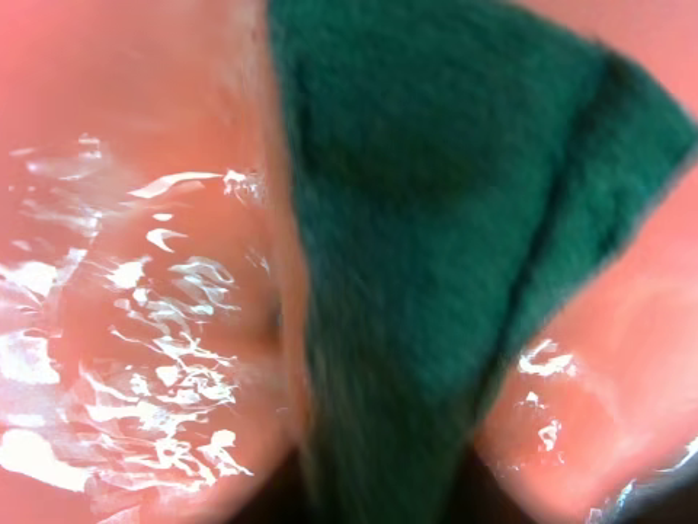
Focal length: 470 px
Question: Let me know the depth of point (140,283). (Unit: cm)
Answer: 8.0

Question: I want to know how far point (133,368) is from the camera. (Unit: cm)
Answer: 8.7

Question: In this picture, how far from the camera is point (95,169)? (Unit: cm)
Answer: 7.3

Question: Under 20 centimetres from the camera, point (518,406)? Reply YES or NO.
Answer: YES

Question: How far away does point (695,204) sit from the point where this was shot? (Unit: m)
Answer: 0.069

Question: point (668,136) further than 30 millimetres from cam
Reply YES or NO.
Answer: YES

